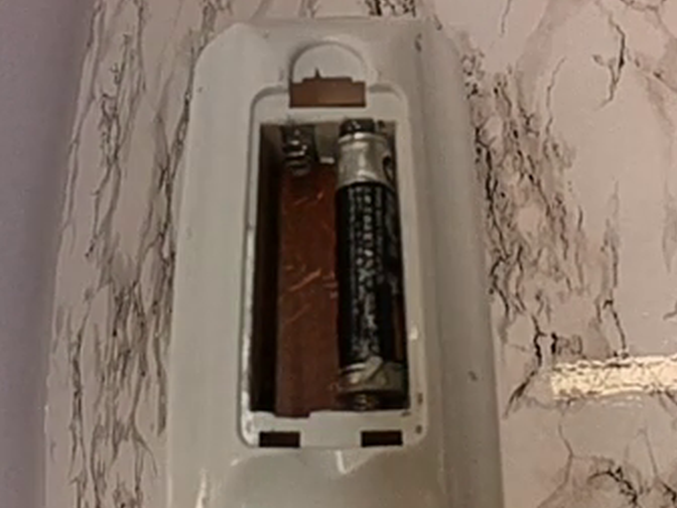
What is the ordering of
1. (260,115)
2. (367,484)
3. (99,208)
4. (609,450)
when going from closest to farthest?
(367,484), (260,115), (609,450), (99,208)

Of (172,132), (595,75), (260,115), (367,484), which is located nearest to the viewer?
(367,484)

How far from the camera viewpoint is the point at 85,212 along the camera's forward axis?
1.784ft

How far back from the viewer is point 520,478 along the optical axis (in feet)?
0.732

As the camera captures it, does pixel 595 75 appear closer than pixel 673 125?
No

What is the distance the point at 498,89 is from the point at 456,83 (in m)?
0.153

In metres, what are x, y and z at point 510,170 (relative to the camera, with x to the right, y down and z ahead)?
(0.065, -0.031, 0.249)

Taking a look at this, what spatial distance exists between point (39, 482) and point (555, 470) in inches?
19.52

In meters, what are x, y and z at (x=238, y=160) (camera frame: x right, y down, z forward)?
(-0.016, -0.015, 0.105)

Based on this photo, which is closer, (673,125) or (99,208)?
(673,125)

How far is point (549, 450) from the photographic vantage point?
21.7 cm

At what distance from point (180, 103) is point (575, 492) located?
359mm

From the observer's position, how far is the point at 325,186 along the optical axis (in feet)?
0.355

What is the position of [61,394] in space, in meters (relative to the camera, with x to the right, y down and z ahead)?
(-0.230, 0.117, 0.527)

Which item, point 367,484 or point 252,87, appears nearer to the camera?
point 367,484

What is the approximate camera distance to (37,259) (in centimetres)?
59.6

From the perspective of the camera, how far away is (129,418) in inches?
16.96

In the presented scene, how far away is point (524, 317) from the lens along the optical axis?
9.23 inches

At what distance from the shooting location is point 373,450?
86 millimetres

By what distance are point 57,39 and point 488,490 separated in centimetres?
68.5

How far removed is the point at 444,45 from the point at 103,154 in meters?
0.474

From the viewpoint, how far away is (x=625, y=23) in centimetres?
22.1

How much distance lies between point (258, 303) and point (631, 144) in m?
0.167
